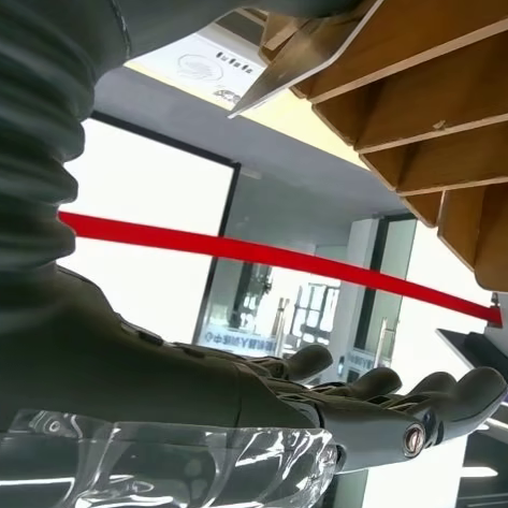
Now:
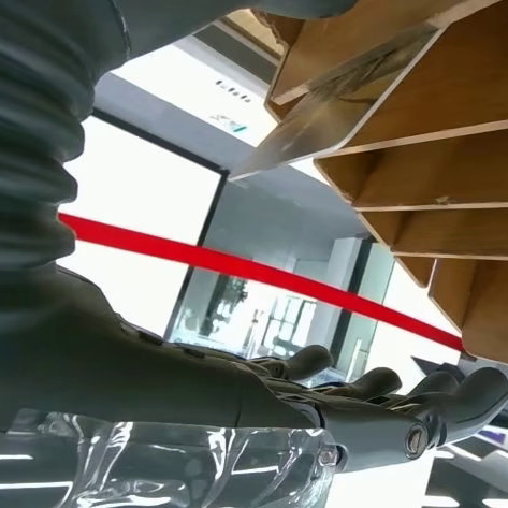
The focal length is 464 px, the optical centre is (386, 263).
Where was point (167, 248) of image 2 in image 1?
[189, 241]
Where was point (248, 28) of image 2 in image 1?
out of view
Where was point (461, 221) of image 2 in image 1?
[462, 152]
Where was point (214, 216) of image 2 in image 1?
[231, 210]
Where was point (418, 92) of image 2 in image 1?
[405, 19]
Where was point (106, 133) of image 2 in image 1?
[119, 137]
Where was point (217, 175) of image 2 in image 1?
[230, 169]
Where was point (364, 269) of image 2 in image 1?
[384, 248]
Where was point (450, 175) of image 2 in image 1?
[445, 101]
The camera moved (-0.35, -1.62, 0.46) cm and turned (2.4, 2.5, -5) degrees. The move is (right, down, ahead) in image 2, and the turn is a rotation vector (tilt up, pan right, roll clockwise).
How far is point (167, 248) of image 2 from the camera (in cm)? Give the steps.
In image 1: (189, 241)
Lens distortion: small
Without the rotation = (189, 241) rotated by (-2.4, -2.5, 5) degrees = (167, 242)
Shift in y = 242 − 248 = -6 px, too small to triangulate
Estimated depth ≈ 103.2 cm
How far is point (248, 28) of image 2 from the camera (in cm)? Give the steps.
In image 1: out of view, so can't triangulate
Estimated depth ≈ 26.2 cm
